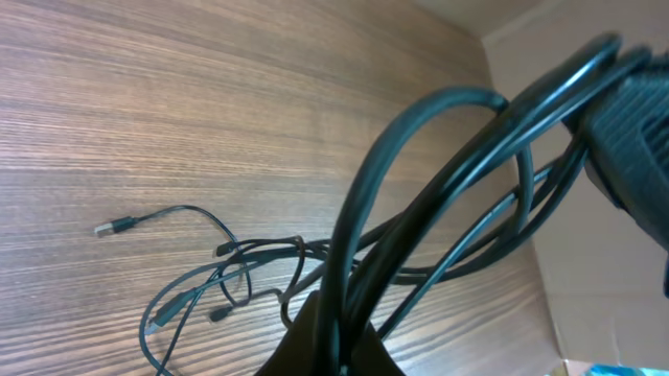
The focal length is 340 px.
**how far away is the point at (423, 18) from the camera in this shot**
Roughly 28.7 in.

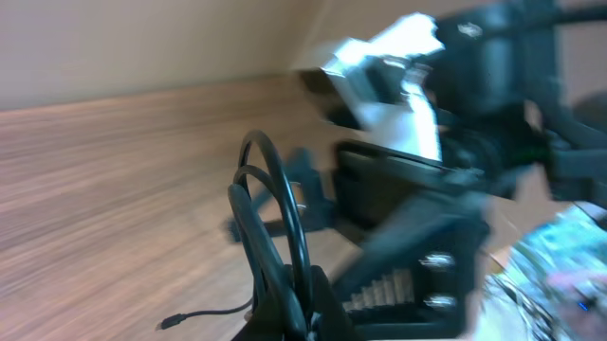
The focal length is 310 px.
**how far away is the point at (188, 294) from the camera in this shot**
Roughly 16.2 in.

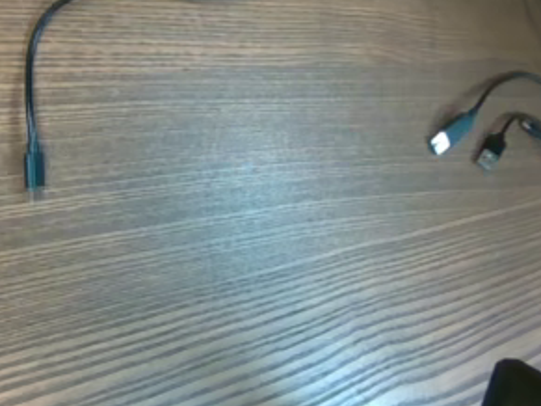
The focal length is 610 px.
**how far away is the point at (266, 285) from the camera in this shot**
Roughly 14.1 in.

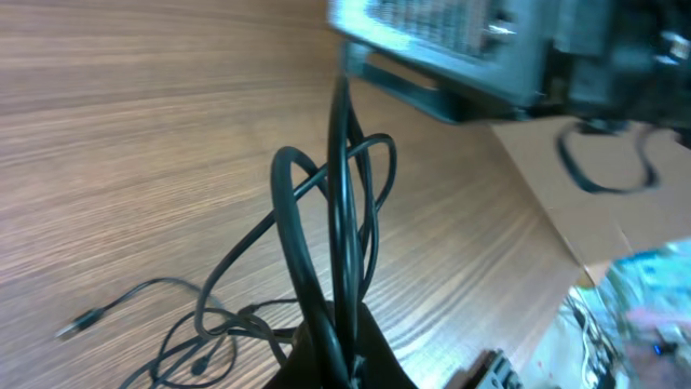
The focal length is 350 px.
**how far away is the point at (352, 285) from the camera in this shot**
Roughly 3.3 in.

